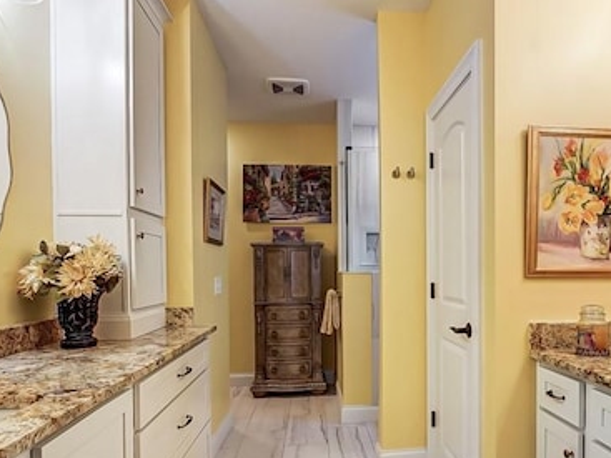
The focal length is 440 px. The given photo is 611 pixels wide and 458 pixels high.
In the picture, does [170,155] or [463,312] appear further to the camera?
[170,155]

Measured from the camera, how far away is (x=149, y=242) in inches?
91.0

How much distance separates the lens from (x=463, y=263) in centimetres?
196

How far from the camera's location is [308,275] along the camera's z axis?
4329 mm

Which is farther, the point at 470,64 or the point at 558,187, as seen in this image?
the point at 470,64

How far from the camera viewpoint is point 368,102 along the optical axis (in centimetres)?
418

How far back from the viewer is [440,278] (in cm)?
232

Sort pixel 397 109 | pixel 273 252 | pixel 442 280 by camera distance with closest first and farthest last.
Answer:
pixel 442 280 < pixel 397 109 < pixel 273 252

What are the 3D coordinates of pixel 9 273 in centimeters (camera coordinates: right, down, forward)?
(-108, 18, 179)

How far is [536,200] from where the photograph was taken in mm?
1591

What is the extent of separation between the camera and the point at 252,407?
3951 mm

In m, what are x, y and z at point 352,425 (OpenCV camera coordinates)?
(0.38, 1.55, 3.36)

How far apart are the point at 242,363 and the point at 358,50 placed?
10.6ft

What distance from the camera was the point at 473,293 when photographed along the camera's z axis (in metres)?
1.82

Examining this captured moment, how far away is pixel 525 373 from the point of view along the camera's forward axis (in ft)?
5.18

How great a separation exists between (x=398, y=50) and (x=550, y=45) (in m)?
1.26

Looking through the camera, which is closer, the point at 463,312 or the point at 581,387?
the point at 581,387

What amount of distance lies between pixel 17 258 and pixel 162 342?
2.02 ft

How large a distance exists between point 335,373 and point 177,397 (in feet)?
9.55

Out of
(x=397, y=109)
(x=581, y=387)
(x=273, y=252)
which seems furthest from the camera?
(x=273, y=252)

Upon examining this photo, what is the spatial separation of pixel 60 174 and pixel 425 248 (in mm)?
1896

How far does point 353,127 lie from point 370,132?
21 centimetres

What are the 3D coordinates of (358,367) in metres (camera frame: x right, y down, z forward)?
(0.44, 1.11, 3.45)
